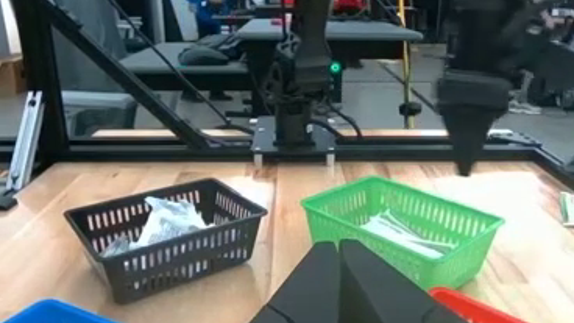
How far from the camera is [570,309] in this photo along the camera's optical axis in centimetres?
40.8

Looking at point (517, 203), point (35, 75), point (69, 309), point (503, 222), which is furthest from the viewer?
point (35, 75)

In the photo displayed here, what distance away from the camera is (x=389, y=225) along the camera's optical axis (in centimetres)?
51.5

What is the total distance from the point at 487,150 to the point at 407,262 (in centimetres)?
45.2

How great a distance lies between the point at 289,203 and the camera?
62.0 centimetres

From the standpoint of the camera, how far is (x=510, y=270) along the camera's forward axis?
468 mm

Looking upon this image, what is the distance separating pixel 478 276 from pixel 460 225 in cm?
4.9

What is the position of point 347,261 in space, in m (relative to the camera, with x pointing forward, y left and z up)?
(0.092, -0.011, -0.018)

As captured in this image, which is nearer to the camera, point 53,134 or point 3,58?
point 53,134

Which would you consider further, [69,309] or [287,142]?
[287,142]

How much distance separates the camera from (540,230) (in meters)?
0.546

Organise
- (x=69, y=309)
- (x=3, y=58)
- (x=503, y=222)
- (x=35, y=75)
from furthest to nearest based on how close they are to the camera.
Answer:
(x=3, y=58) → (x=35, y=75) → (x=503, y=222) → (x=69, y=309)

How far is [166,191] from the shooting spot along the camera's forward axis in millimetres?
518

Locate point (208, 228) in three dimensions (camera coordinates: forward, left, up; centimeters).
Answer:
(43.9, 6.8, -5.8)

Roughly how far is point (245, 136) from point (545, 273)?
51.6 cm

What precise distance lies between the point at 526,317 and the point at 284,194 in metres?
0.328

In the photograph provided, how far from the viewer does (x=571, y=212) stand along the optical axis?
0.575 m

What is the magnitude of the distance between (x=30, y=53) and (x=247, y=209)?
1.431 ft

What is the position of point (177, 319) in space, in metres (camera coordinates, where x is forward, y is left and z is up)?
(0.400, 0.087, -0.125)

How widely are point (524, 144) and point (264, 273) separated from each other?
1.783 feet

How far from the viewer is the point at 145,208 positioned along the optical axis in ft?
1.652

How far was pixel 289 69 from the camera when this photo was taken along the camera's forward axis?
2.327 feet

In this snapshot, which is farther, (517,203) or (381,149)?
(381,149)
